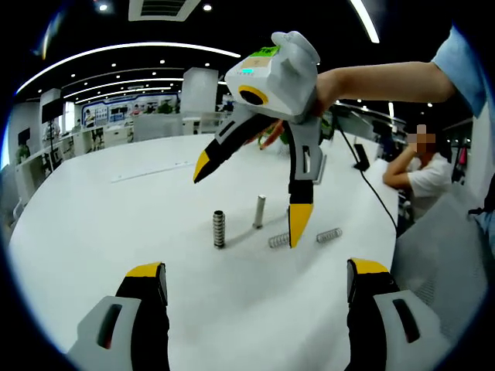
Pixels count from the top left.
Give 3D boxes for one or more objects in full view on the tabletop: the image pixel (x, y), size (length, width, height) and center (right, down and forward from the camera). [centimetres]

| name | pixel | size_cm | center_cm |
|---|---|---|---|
| metal spring | [218, 216] | [1.4, 1.1, 5.7] | [-3.9, 6.2, 21.0] |

